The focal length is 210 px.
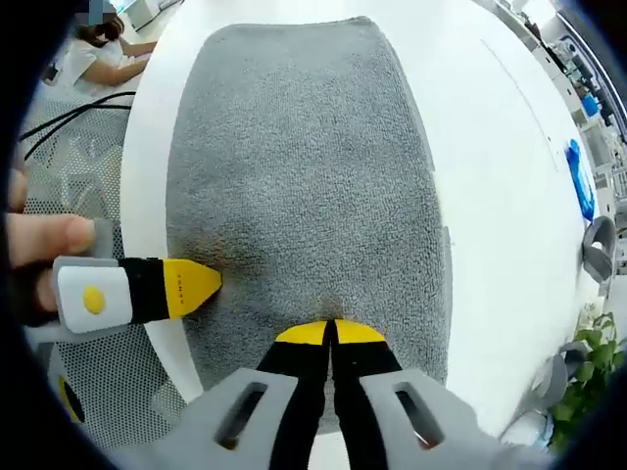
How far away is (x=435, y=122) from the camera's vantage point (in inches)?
5.55

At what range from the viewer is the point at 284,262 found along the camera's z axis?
12.0 cm

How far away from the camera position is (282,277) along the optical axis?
119 millimetres

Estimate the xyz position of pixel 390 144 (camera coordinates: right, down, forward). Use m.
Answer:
(0.045, -0.058, 0.130)

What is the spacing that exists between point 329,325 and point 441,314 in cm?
7.3

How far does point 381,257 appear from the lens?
11.9 centimetres

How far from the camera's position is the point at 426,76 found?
147 mm

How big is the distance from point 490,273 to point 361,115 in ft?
0.552

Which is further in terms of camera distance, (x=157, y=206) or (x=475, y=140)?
(x=475, y=140)

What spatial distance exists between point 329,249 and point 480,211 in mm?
130

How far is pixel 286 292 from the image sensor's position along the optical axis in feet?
0.386

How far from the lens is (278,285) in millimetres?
118

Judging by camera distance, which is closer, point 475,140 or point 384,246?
point 384,246

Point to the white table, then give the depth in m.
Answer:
[500,195], 0.141 m

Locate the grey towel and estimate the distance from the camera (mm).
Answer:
[303, 185], 125 mm

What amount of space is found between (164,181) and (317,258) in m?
0.132

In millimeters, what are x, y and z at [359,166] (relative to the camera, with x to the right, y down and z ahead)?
(22, -39, 128)

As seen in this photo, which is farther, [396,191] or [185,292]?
[396,191]

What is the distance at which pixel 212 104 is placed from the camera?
127mm
